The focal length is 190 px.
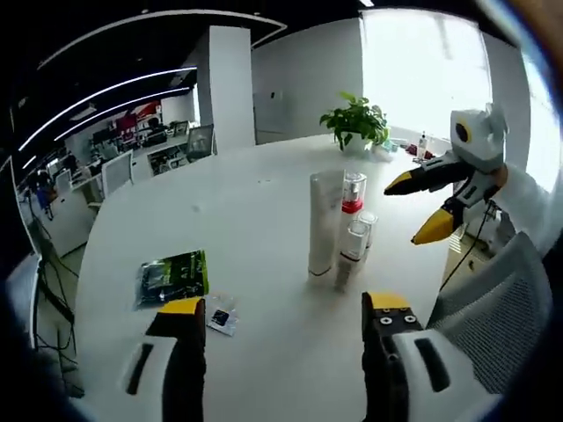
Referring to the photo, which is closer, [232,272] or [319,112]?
[232,272]

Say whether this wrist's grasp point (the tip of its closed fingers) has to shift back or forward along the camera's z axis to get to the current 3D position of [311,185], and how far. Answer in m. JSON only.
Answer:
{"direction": "forward", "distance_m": 0.062}

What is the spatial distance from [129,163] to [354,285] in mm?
1980

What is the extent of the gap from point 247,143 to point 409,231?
302.8cm

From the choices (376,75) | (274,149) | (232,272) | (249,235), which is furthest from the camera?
(376,75)

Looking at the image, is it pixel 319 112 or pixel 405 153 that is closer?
pixel 405 153

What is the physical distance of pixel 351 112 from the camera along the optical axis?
85.7 centimetres

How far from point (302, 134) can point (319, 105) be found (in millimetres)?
617

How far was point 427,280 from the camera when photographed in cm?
25.3

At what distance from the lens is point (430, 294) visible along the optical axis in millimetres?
225

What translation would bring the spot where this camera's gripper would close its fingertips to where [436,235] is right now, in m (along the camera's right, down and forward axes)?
(0.149, -0.027, 0.008)

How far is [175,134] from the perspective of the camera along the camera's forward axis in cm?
317.2

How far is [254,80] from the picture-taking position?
322.2 centimetres

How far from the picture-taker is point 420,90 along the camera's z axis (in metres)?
1.424

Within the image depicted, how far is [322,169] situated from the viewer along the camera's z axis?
2.450ft

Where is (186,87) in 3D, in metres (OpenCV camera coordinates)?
(-3.056, -3.865, 4.249)

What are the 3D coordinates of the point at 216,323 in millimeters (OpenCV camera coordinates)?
(-98, 164, 220)

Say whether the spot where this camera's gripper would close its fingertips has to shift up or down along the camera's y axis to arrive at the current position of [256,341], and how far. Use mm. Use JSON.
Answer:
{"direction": "down", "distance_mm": 124}

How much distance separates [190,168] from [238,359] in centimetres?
92.1

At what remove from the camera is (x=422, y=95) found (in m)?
1.443

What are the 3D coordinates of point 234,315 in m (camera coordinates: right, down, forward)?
(-0.074, 0.153, 0.235)

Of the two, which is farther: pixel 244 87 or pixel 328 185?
pixel 244 87

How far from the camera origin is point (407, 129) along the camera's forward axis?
1792mm

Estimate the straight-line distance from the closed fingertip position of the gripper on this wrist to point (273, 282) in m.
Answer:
0.180

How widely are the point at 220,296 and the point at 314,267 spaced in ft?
0.514

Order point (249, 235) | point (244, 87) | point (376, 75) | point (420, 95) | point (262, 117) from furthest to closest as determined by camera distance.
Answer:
point (262, 117) → point (244, 87) → point (376, 75) → point (420, 95) → point (249, 235)

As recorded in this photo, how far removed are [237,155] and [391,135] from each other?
206.5 cm
